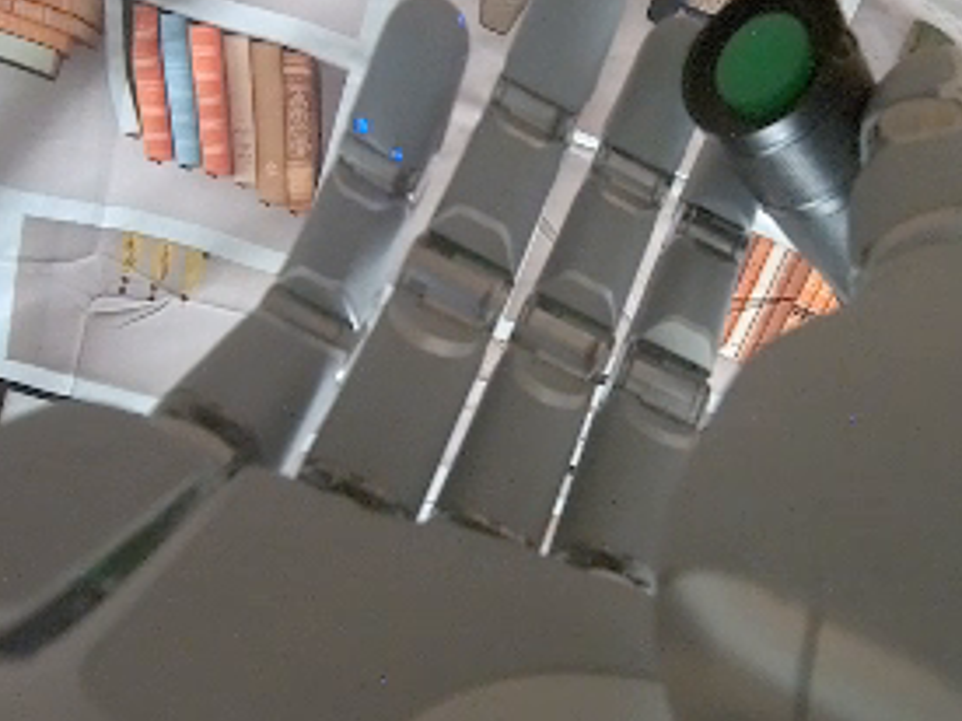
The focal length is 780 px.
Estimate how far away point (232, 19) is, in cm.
52.6
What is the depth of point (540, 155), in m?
0.133
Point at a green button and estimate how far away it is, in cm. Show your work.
Location: (760, 71)
Edge pixels: (734, 34), (796, 96)
Apparent size = sqrt((796 - 734)**2 + (96 - 34)**2) = 88 px
Real size ~ 1.4 cm
Distance from the camera = focal length * real size / apparent size = 780 * 1.4 / 88 = 12.4 cm
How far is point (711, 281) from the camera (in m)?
0.142
